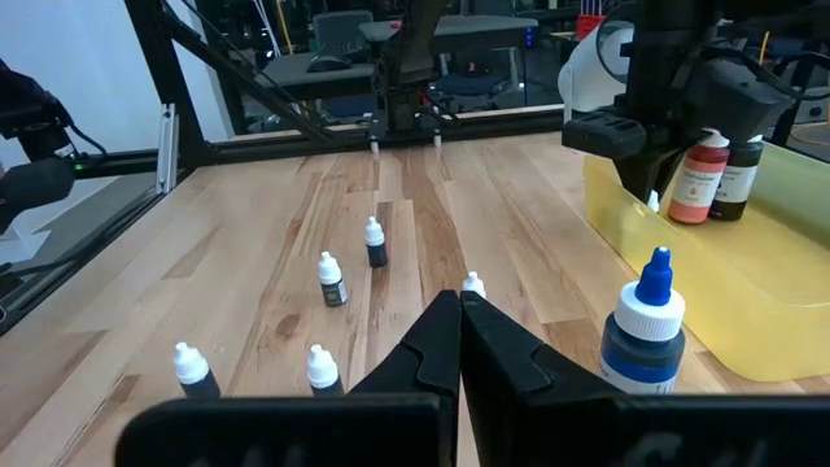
Prompt: vertically in the picture, does the translucent yellow tray located at (750,263) go down or up to reach the red bottle located at (707,156)?
Response: Up

Prompt: Would a leftward move of the gripper carry it away from the red bottle located at (707,156)?
Response: Yes

Prompt: Is the gripper's fingertip position past the translucent yellow tray located at (750,263) after moving 9.2 cm forward?
Response: No

Prompt: If the goal is to move the gripper toward the translucent yellow tray located at (750,263), is the correct sideways direction left or right?
Response: Right

